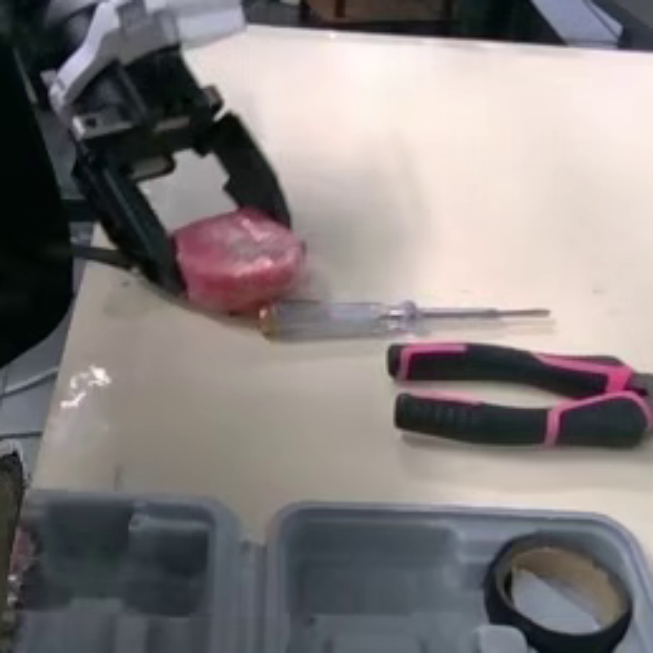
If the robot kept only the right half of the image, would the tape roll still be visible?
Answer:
yes
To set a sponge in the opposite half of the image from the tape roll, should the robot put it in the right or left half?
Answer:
left
